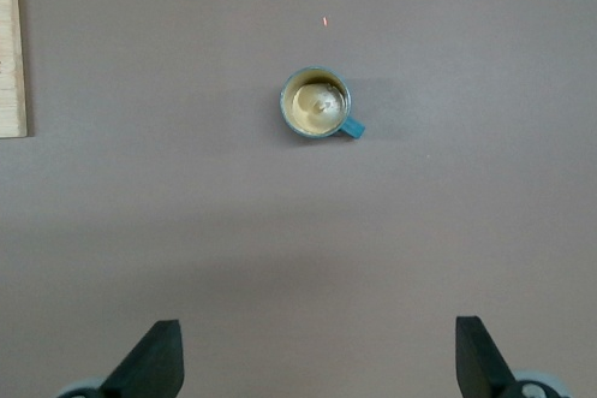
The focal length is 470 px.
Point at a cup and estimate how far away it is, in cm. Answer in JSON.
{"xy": [316, 104], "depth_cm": 62.7}
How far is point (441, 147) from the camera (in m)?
0.632
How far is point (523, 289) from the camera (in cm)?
63.4
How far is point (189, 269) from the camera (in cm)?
63.3
